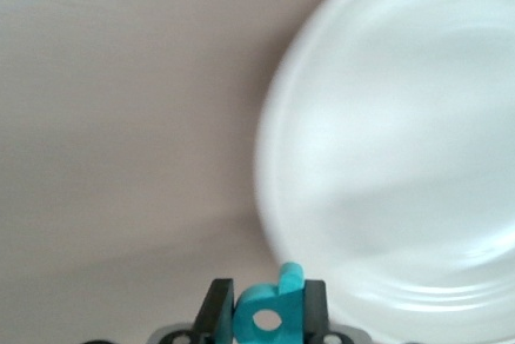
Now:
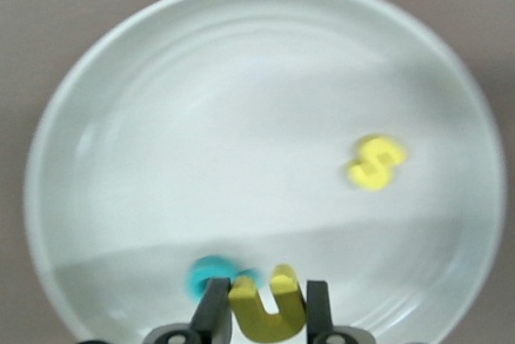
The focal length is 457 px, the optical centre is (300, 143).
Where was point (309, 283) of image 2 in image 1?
on the gripper
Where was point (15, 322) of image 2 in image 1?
hidden
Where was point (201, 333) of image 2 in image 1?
on the gripper
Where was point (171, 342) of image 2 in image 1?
on the gripper
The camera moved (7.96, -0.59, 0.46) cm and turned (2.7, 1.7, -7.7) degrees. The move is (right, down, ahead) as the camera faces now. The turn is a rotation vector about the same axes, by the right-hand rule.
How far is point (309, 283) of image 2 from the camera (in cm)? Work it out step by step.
In image 1: it moves with the camera, so can't triangulate
Depth ≈ 15.5 cm
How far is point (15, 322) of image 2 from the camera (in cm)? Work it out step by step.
In image 1: hidden, so can't triangulate
Depth ≈ 22.5 cm
